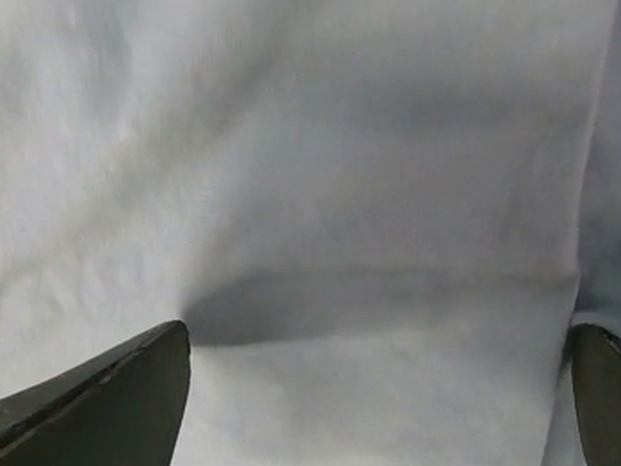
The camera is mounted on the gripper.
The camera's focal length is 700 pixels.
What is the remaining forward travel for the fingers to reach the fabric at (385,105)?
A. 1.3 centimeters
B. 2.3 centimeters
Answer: B
